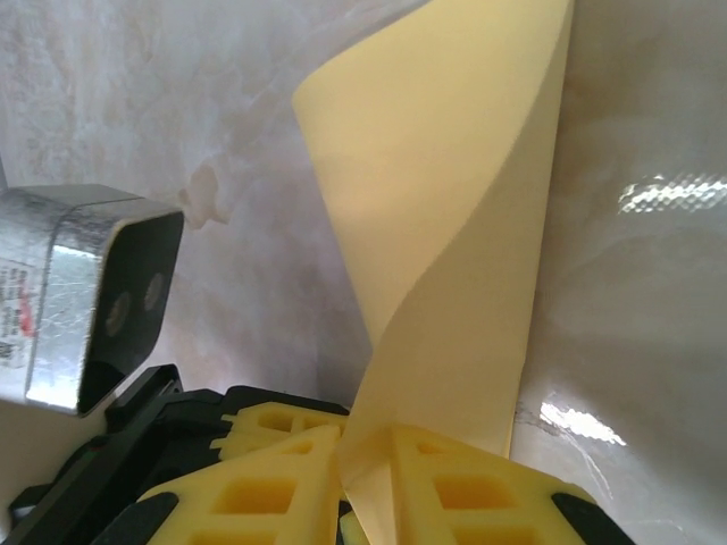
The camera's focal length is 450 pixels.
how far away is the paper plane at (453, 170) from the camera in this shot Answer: Roughly 10.9 cm.
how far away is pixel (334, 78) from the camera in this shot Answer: Roughly 12.9 cm.
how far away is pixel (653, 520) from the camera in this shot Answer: Roughly 9.1 cm.
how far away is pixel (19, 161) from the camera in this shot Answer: Roughly 45.6 cm.
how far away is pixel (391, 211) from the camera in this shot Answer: Roughly 12.4 cm.
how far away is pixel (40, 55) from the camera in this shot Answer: Roughly 33.4 cm.
